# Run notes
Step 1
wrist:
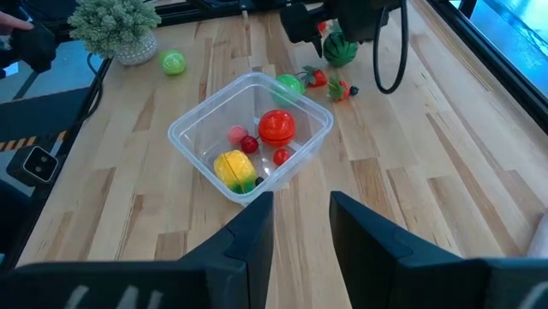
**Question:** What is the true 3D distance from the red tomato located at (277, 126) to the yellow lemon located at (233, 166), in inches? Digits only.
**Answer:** 3

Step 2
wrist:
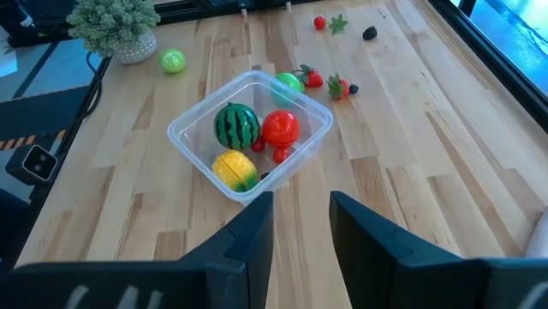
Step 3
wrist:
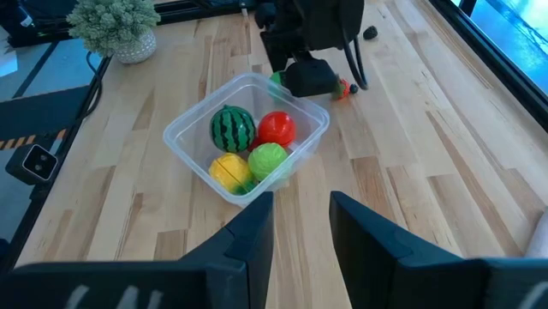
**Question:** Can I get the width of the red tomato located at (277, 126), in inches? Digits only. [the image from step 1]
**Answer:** 2

